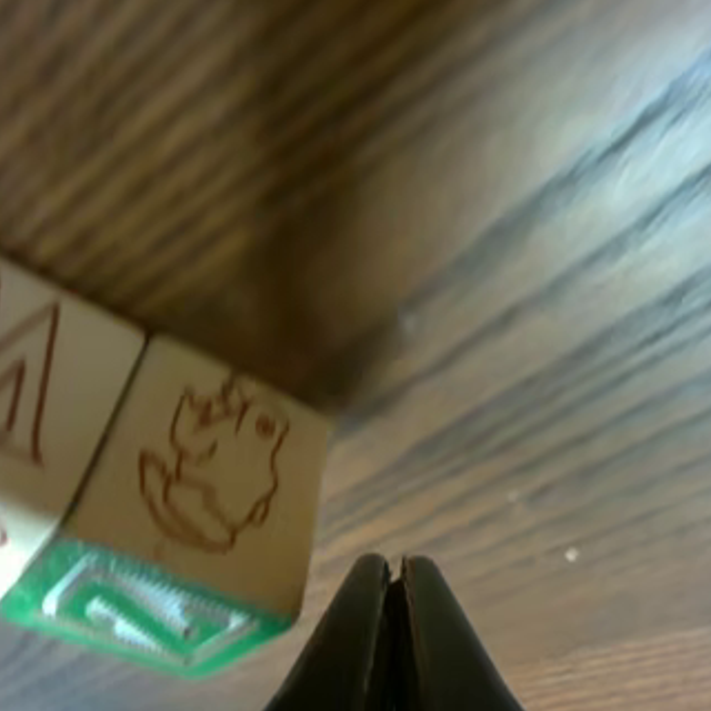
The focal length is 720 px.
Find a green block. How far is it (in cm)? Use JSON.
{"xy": [94, 598], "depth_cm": 8.3}
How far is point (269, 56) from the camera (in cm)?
6.9
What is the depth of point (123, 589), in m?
0.08
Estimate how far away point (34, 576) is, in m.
0.08
